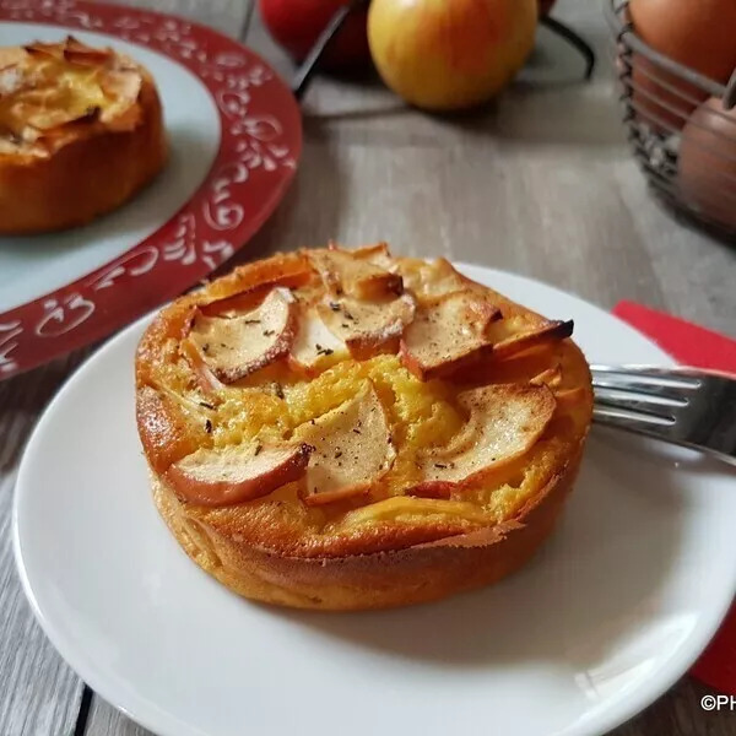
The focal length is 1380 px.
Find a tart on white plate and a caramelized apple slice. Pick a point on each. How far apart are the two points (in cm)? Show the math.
Tart on white plate: at (357, 428), depth ≈ 31.7 cm
Caramelized apple slice: at (237, 472), depth ≈ 30.6 cm
Difference in the image plane ≈ 2.8 cm
Depth difference = 31.7 - 30.6 = 1.1 cm
Straight-line distance = √(difference in the image plane² + depth difference²) = √(2.8² + 1.1²) = 3.0 cm
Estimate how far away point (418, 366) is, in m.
0.326
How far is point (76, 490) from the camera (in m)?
0.330
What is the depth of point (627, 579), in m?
0.311
